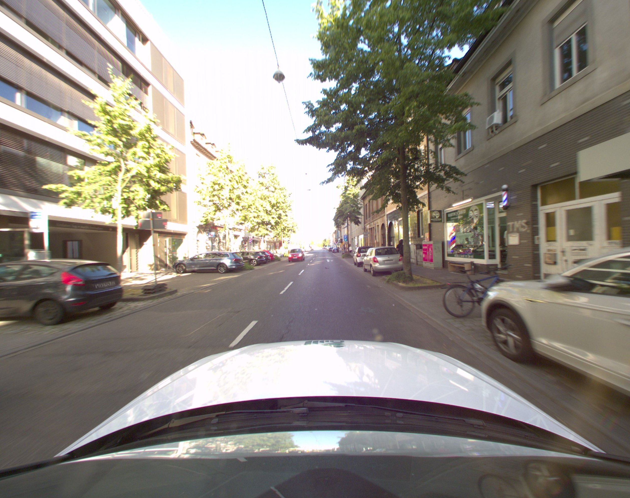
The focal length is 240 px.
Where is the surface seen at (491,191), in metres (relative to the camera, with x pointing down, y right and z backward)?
(-2.20, 6.86, -9.28)

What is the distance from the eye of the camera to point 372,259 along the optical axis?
12.7 meters

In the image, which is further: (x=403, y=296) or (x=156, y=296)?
(x=156, y=296)

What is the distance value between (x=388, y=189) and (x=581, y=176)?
6036 mm

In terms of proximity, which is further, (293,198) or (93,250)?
(293,198)

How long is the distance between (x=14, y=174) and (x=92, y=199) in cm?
441

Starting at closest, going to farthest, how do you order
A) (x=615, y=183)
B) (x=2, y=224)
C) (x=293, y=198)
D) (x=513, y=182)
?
(x=615, y=183) < (x=513, y=182) < (x=2, y=224) < (x=293, y=198)

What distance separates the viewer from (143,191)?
29.0 ft

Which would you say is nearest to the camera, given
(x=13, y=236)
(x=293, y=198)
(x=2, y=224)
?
(x=2, y=224)

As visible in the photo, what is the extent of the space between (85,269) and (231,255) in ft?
34.6

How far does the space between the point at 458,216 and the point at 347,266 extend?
29.4ft

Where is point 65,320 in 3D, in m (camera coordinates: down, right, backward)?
(1.66, -5.87, -5.92)

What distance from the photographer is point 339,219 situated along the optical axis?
3414cm

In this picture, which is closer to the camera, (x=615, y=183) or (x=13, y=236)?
(x=615, y=183)

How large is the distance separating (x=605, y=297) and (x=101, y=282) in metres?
9.05

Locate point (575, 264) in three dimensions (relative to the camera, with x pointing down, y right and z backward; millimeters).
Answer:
(156, 2663, -2424)

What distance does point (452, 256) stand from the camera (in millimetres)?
12371

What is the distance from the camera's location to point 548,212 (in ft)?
24.7

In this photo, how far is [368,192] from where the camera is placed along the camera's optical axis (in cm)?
1356

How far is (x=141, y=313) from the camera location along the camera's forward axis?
650 cm

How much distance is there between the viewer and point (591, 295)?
2.16 meters

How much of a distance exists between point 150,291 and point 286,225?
118ft

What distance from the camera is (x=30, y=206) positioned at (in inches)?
420
